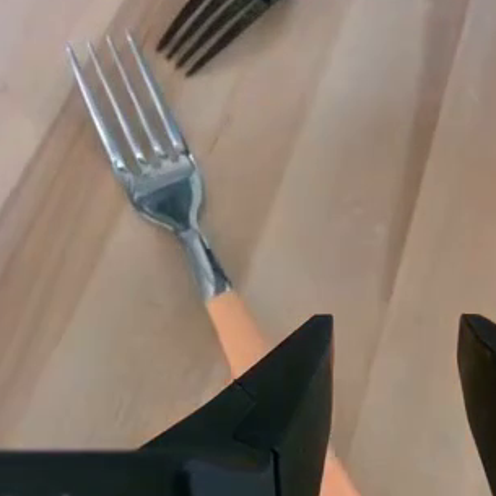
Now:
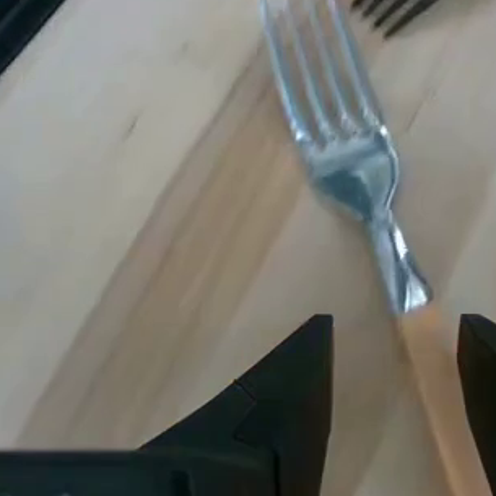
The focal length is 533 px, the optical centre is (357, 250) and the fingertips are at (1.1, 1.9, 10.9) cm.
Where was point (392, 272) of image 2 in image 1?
[203, 271]
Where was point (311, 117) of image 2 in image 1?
[127, 148]
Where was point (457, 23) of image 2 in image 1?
[248, 61]
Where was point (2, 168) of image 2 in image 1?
out of view
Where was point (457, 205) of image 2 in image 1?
[251, 213]
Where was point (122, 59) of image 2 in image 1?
out of view
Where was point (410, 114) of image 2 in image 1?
[212, 139]
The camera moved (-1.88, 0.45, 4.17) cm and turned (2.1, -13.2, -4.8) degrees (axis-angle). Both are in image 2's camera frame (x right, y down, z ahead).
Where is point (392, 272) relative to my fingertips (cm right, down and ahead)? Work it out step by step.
Same point in image 1: (203, 271)
Lens distortion: small
With the camera's turn undone = (203, 271) rotated by (-2.1, 13.2, 4.8) degrees = (328, 282)
Shift in x = 328 - 392 = -64 px
Pixels from centre = 328 - 357 = -29 px
Depth = (focal length * move right - pixels from centre * move ahead) / shift = (533 * (-1.88) - (-29) * 4.17) / (-64) = (-1002.04 - (-120.93)) / (-64) = -881.11 / (-64) = 13.8 cm
Right of the camera = (x - centre x) * depth / focal length = (392 - 357) * 13.8 / 533 = 0.9 cm
Down from the camera = (y - centre y) * depth / focal length = (272 - 250) * 13.8 / 533 = 0.6 cm
From the fingertips = (right, down, depth) - fingertips = (0.9, 0.6, 13.8) - (1.1, 1.9, 10.9) = (-0.2, -1.3, 2.9) cm
Between the fingers? no
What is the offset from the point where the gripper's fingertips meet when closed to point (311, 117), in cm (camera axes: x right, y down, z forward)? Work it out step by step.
Same point in image 1: (127, 148)
Lens distortion: small
With the camera's turn undone = (127, 148) rotated by (-2.1, 13.2, 4.8) degrees = (270, 162)
Shift in y = 162 - 117 = 45 px
Pixels from centre = 162 - 250 = -88 px
Depth = (focal length * move down - pixels from centre * move ahead) / shift = (533 * 0.45 - (-88) * 4.17) / 45 = (239.85 - (-366.96)) / 45 = 606.81 / 45 = 13.5 cm
Right of the camera = (x - centre x) * depth / focal length = (311 - 357) * 13.5 / 533 = -1.2 cm
Down from the camera = (y - centre y) * depth / focal length = (117 - 250) * 13.5 / 533 = -3.4 cm
From the fingertips = (right, down, depth) - fingertips = (-1.2, -3.4, 13.5) - (1.1, 1.9, 10.9) = (-2.3, -5.3, 2.6) cm
Between the fingers? no
